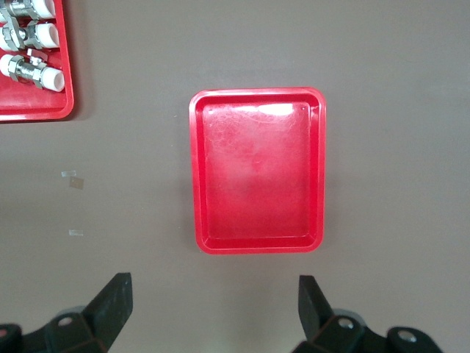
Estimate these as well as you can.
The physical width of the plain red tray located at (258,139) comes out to 26.1 cm.
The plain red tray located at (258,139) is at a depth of 58.3 cm.
